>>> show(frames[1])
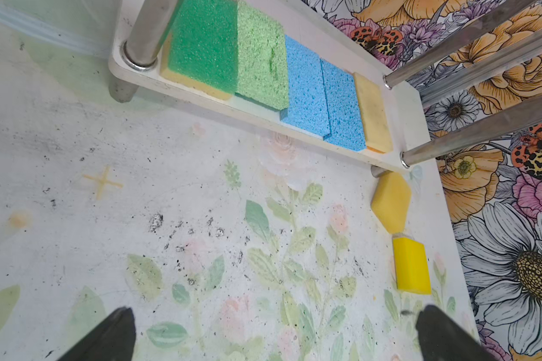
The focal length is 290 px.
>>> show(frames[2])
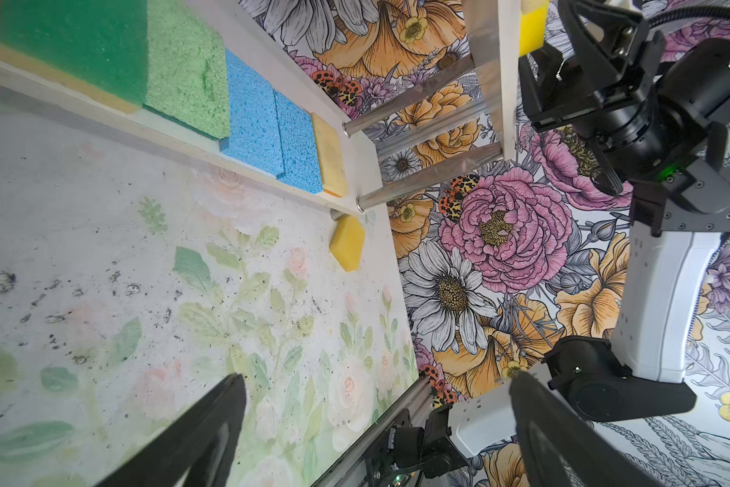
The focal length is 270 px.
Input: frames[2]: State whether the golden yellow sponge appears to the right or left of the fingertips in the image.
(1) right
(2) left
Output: (1) right
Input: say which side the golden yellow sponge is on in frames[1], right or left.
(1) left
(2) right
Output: (2) right
